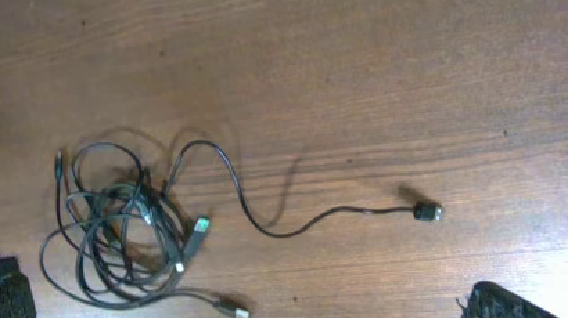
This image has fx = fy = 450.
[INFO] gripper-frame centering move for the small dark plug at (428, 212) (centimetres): right by 14, down by 14
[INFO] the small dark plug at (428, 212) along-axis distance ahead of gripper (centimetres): 24
